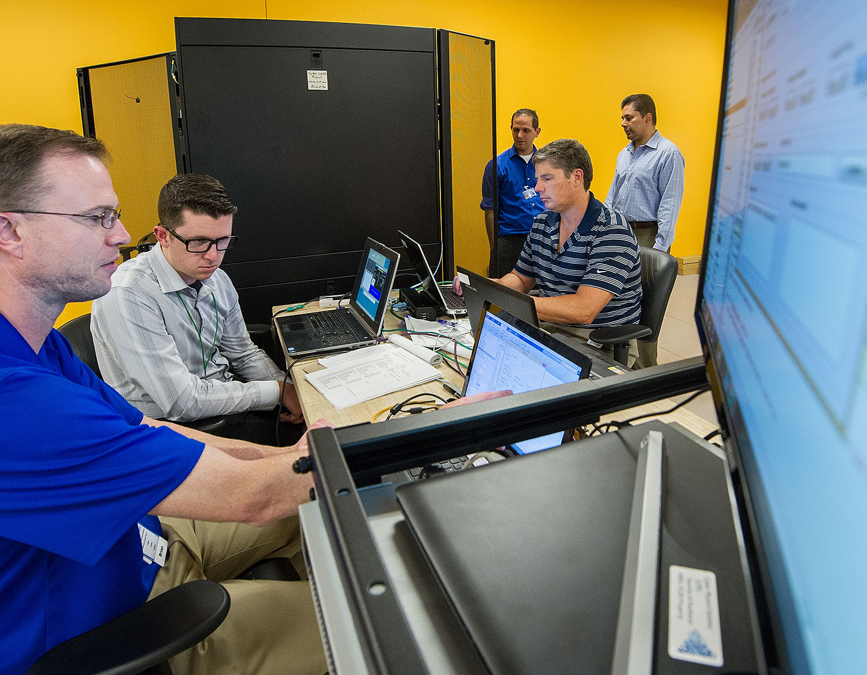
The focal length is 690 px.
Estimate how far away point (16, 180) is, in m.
1.01
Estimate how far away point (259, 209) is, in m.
2.32
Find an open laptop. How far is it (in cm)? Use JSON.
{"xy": [514, 373], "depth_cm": 110.6}
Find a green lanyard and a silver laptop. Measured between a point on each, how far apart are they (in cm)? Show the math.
Green lanyard: pixel (200, 332), depth ≈ 177.6 cm
Silver laptop: pixel (349, 317), depth ≈ 210.7 cm
Offset across the image ≈ 34.9 cm
Depth offset = 210.7 − 177.6 = 33.1 cm
Straight-line distance = √(offset across the image² + depth offset²) = √(34.9² + 33.1²) = 48.1 cm
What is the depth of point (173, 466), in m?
0.95
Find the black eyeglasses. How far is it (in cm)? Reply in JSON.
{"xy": [102, 217], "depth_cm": 110.9}
